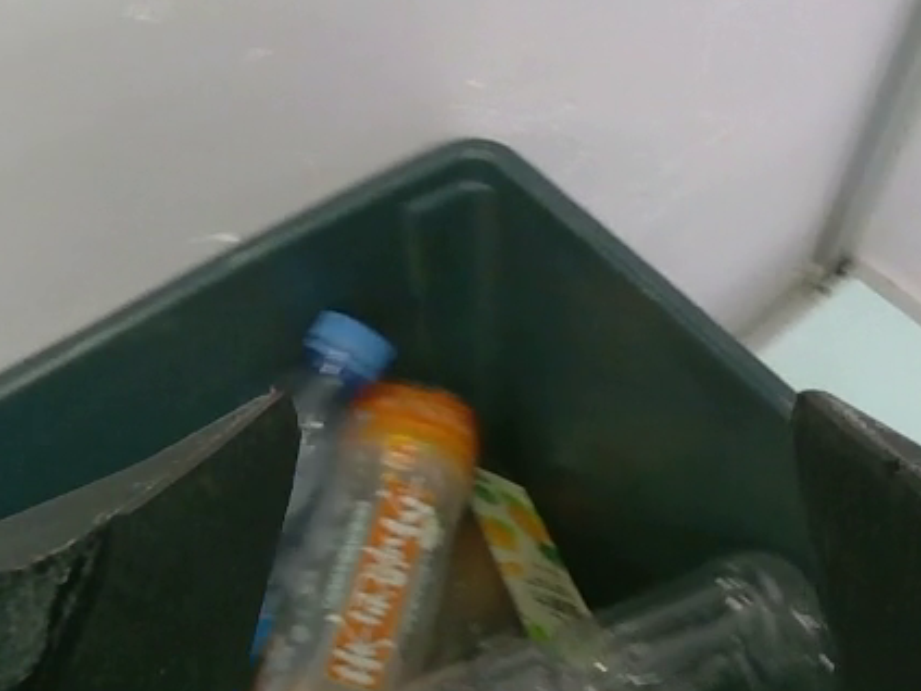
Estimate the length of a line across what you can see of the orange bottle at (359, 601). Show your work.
Real size ≈ 5.9 cm
Endpoints: (291, 579), (431, 626)
Apparent size = sqrt((431 - 291)^2 + (626 - 579)^2) = 148 px
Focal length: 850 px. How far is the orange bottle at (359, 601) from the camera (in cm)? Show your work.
Distance = focal length * real size / apparent size = 850 * 5.9 / 148 = 33.9 cm
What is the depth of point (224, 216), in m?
0.304
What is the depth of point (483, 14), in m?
0.328
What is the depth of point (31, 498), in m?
0.305
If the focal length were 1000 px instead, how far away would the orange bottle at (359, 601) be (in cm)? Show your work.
Distance = focal length * real size / apparent size = 1000 * 5.9 / 148 = 39.9 cm
